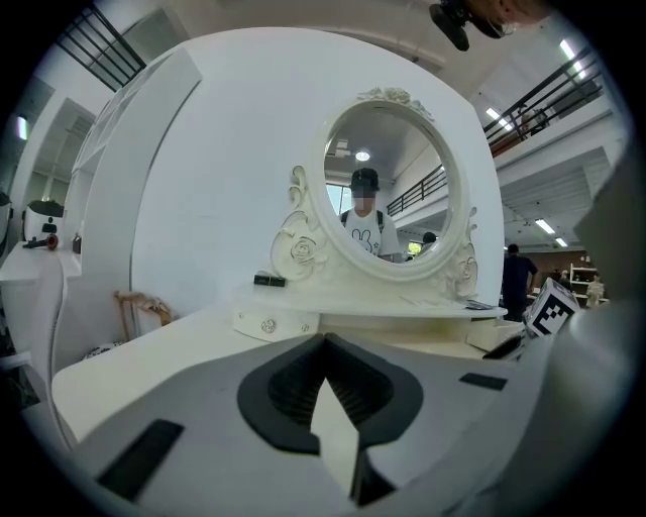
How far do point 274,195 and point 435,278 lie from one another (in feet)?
1.684

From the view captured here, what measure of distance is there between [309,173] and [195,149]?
48.2 cm

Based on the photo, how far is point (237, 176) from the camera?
0.398m

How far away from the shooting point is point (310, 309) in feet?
0.863

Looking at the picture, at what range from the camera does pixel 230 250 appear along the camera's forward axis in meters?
0.395

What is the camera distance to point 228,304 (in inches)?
15.32

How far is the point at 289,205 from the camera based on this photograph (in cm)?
38.2

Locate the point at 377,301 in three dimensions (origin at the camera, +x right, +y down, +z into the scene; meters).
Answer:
(0.136, 0.112, 0.348)

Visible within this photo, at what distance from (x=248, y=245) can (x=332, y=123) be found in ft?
1.434

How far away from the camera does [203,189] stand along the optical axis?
0.404 m

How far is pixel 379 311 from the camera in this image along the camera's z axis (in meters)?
0.269

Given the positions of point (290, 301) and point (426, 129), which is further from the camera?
point (426, 129)

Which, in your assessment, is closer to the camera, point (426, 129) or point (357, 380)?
point (357, 380)

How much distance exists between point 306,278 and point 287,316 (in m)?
0.133

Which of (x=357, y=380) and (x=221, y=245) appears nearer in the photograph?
(x=357, y=380)

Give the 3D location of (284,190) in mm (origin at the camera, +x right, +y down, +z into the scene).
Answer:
(-98, -174, 384)

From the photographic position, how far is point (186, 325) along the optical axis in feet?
0.773
